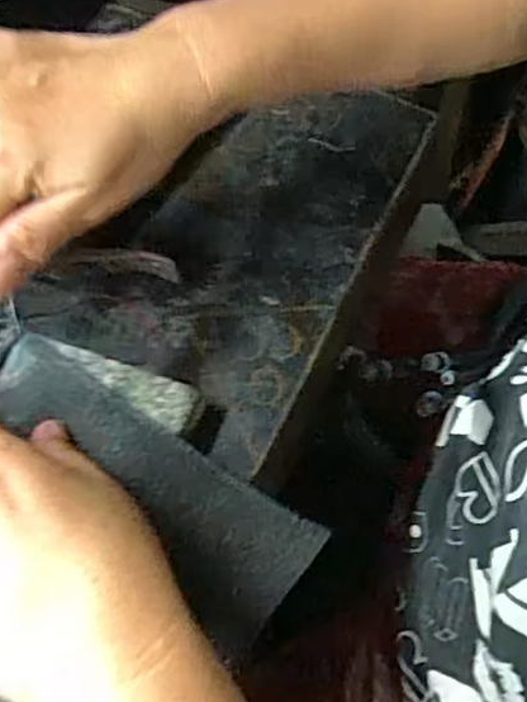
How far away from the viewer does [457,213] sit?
3.673 feet

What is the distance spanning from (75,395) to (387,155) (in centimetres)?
21.5

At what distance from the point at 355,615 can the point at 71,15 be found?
1.411ft

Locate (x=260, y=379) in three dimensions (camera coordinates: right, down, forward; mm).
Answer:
(0, 13, 355)

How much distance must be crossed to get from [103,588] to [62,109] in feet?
0.578

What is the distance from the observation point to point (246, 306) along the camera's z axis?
37.2cm

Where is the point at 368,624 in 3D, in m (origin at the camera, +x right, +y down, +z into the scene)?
(0.070, 0.176, 0.476)

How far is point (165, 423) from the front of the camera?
330 millimetres

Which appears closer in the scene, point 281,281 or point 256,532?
point 256,532

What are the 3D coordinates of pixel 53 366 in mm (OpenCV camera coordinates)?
(-94, 6, 343)

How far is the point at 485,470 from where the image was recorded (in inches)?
15.30

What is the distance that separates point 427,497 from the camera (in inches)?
16.79

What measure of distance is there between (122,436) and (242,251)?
119 mm

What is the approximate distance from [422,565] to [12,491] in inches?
9.87

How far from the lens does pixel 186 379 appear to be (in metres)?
0.360

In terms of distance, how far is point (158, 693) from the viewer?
22.5 cm

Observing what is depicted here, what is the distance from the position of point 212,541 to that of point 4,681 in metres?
0.091

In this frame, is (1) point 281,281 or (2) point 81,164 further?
(1) point 281,281

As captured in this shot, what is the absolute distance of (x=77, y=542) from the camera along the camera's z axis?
0.803ft

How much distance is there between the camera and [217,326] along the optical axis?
37.0 cm
